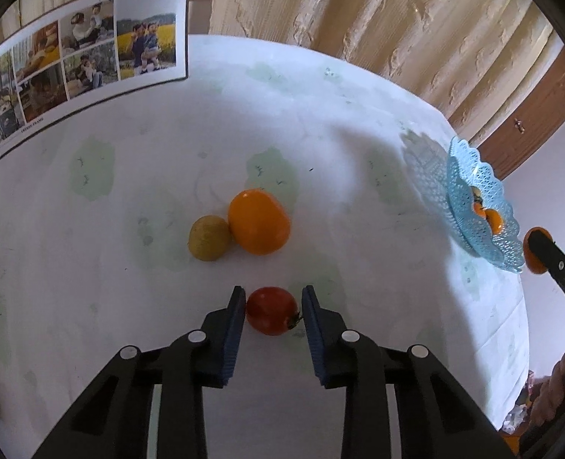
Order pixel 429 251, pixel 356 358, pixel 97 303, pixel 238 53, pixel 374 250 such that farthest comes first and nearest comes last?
pixel 238 53 > pixel 429 251 > pixel 374 250 > pixel 97 303 > pixel 356 358

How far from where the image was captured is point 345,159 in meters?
0.220

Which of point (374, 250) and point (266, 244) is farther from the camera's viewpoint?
point (374, 250)

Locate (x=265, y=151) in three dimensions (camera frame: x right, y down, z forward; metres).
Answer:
(-0.014, -0.068, 0.193)

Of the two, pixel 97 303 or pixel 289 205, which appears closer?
pixel 97 303

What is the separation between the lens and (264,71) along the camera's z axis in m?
0.261

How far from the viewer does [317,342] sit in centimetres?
8.2

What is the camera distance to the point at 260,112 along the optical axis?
0.217 metres

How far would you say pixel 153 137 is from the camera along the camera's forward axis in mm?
168

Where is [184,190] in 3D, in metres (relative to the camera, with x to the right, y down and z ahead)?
(-0.070, -0.029, 0.156)

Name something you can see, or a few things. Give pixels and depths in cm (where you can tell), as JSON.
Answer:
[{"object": "orange fruit", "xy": [258, 222], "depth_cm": 13.2}, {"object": "brownish-green kiwi", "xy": [209, 238], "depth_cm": 12.6}, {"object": "photo-collage board", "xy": [76, 64]}, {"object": "blue basket", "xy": [464, 196], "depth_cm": 19.5}, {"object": "red tomato", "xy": [272, 311], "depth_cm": 11.7}]

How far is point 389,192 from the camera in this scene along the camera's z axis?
22.0 cm

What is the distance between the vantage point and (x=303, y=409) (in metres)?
0.114

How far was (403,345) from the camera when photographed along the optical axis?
0.497 feet

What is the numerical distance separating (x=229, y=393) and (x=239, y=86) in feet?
0.950

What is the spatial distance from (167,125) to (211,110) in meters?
0.047

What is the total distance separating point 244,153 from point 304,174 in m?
0.054
